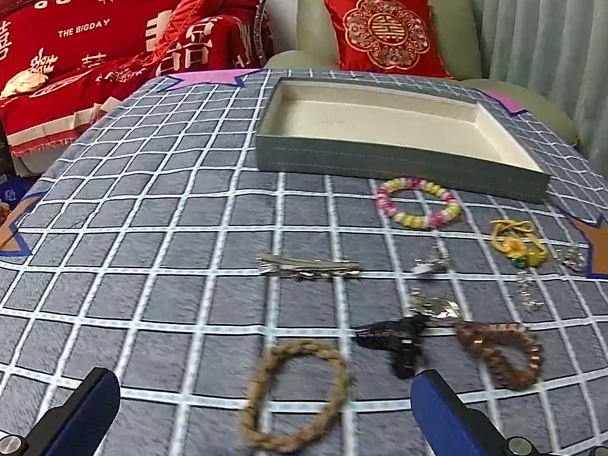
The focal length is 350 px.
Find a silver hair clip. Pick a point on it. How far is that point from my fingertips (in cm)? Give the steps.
Where the fingertips would meet: pixel (263, 362), depth ≈ 13.1 cm
Silver hair clip: pixel (270, 263), depth ≈ 22.0 cm
Forward = object depth - fingertip depth = 22.0 - 13.1 = 8.9 cm
Right of the fingertips ≈ 0.4 cm
Down from the fingertips ≈ -4.0 cm
Total distance = √(forward² + right² + down²) = √(8.9² + 0.4² + (-4.0)²) = 9.8 cm
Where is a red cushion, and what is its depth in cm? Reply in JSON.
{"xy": [386, 34], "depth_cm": 93.3}
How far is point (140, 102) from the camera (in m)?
0.482
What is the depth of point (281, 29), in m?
1.421
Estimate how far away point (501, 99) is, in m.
0.532
